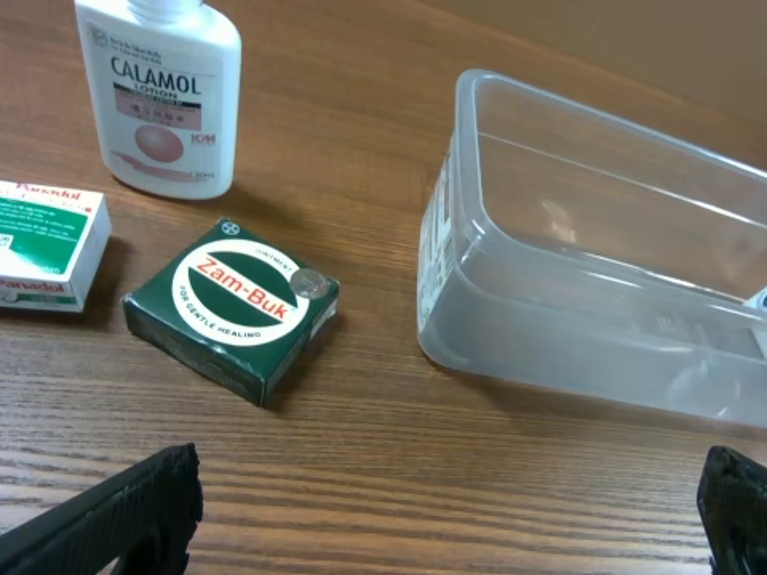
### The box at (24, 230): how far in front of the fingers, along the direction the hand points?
11.9 centimeters

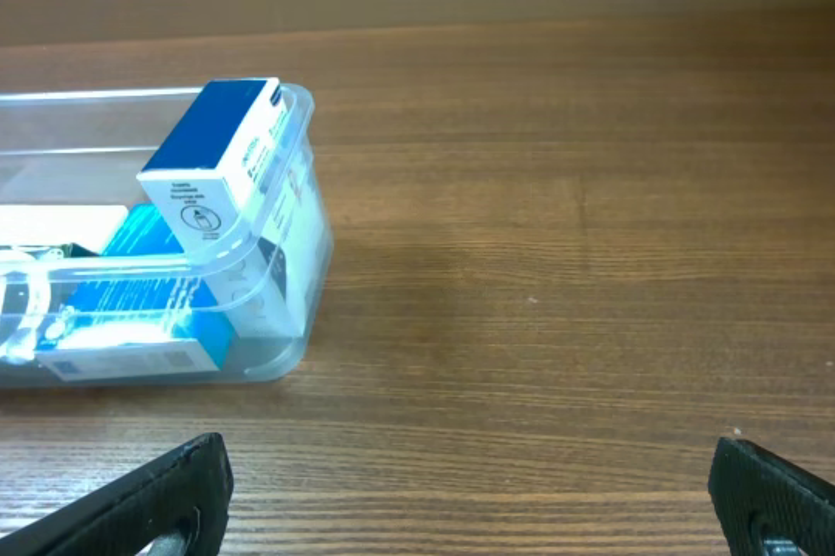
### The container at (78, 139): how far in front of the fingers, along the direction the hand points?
20.5 centimeters

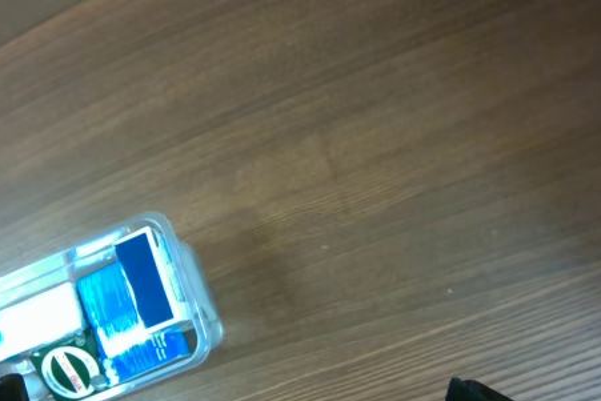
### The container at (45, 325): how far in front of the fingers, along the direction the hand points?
28.4 centimeters

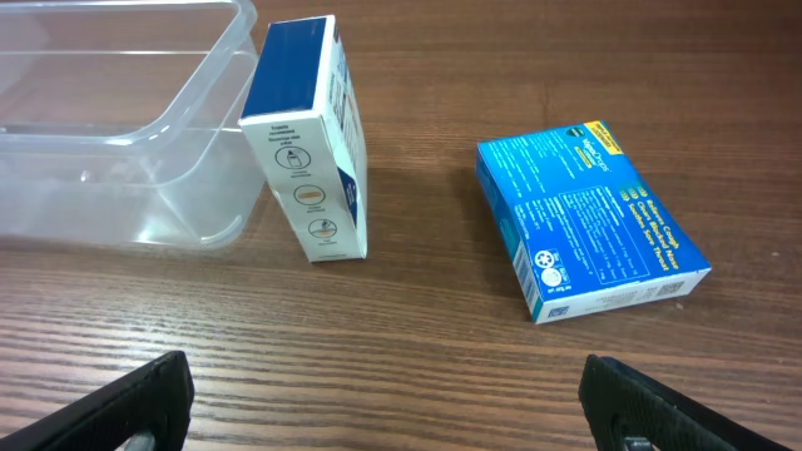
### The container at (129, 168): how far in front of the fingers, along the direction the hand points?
11.0 centimeters

